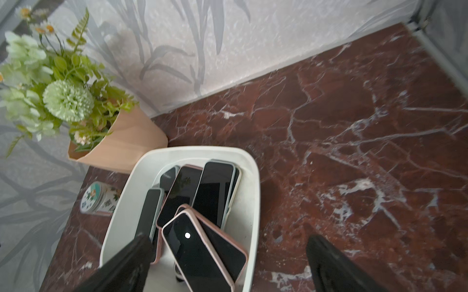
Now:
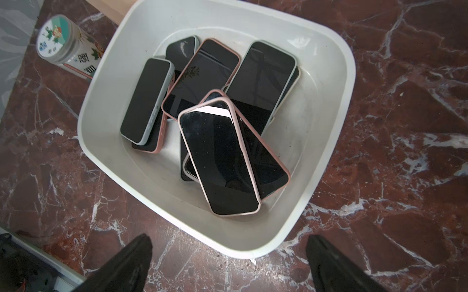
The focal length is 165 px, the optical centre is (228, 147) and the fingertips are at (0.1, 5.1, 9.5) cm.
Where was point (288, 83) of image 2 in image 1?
[233, 180]
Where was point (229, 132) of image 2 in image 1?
[195, 233]
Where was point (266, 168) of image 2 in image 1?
[232, 253]
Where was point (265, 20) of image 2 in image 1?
[207, 151]
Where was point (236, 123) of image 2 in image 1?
[197, 225]
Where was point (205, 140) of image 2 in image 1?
[182, 244]
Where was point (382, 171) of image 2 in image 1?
[322, 225]
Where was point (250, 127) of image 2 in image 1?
[209, 224]
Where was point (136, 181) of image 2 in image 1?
out of view
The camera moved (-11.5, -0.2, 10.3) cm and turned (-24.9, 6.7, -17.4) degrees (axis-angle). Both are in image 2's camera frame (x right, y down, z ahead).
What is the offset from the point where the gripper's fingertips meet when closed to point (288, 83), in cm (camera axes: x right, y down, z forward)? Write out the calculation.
In image 1: (233, 180)
Lens distortion: small
Without the rotation = (233, 180) rotated by (24.9, -6.7, 17.4) degrees = (214, 105)
Parallax in x = 214 - 288 = -74 px
Pixels from centre = 214 - 228 = -14 px
Depth = (focal length · move right - pixels from centre · move ahead) / parallax = (165 · (-11.5) - (-14) · 10.3) / (-74) = (-1897.5 - (-144.2)) / (-74) = -1753.3 / (-74) = 23.7 cm
Right of the camera ≈ 8.6 cm
Down from the camera ≈ -8.6 cm
From the fingertips = (right, down, depth) - fingertips = (8.6, -8.6, 23.7) - (0.1, 5.1, 9.5) = (8.5, -13.7, 14.2) cm
Would closing now pinch that exact spot? no
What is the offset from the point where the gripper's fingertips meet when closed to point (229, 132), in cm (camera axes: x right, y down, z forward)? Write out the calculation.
In image 1: (195, 233)
Lens distortion: small
Without the rotation = (195, 233) rotated by (24.9, -6.7, 17.4) degrees = (166, 142)
Parallax in x = 166 - 229 = -63 px
Pixels from centre = 166 - 228 = -62 px
Depth = (focal length · move right - pixels from centre · move ahead) / parallax = (165 · (-11.5) - (-62) · 10.3) / (-63) = (-1897.5 - (-638.6)) / (-63) = -1258.9 / (-63) = 20.0 cm
Right of the camera = (x - centre x) · depth / focal length = (229 - 228) · 20.0 / 165 = 0.1 cm
Down from the camera = (y - centre y) · depth / focal length = (132 - 147) · 20.0 / 165 = -1.8 cm
From the fingertips = (right, down, depth) - fingertips = (0.1, -1.8, 20.0) - (0.1, 5.1, 9.5) = (0.0, -6.9, 10.5) cm
Would closing now pinch that exact spot? no
